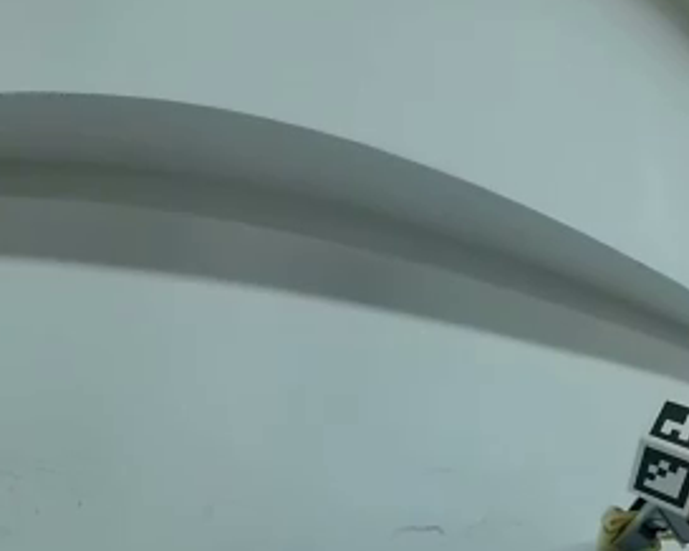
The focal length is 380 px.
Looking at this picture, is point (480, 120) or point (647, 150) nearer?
point (480, 120)

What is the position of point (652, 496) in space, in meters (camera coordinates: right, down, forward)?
(0.264, 0.180, 0.220)

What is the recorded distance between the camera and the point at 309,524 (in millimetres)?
468

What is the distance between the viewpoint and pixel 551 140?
62.1cm

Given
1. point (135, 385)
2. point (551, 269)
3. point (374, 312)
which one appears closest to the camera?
point (135, 385)

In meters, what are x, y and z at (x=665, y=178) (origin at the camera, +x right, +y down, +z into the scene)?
(0.684, -0.283, 0.708)

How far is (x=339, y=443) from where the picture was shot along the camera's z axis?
0.52 metres

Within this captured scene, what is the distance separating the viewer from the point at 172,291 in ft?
1.90

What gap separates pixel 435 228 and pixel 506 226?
0.396 ft

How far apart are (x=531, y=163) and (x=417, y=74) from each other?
21.8 centimetres

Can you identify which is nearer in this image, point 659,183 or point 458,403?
point 458,403

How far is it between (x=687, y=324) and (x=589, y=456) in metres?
0.52

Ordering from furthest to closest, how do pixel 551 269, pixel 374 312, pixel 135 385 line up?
pixel 551 269, pixel 374 312, pixel 135 385

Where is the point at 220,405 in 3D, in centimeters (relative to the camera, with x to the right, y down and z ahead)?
(-17.6, 16.6, 52.4)

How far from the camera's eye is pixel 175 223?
24.29 inches

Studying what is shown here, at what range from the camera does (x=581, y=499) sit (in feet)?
1.73

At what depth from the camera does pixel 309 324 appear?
0.58 meters

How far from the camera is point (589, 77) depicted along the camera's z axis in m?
0.74

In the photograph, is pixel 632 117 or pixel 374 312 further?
pixel 632 117

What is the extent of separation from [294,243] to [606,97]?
722 mm

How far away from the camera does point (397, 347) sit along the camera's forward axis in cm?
59.1

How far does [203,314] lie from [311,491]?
29.1 centimetres

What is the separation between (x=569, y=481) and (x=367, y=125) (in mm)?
671
